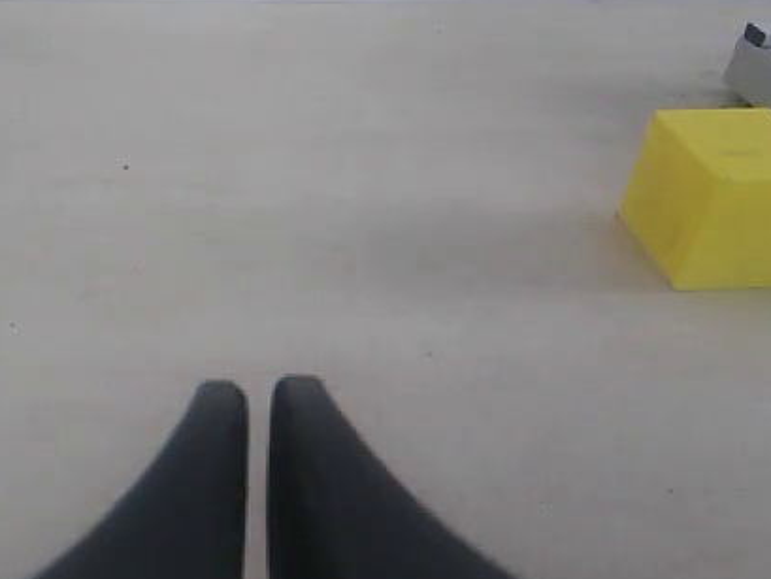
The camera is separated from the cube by 15 inches.
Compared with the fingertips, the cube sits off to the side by 8 inches to the right.
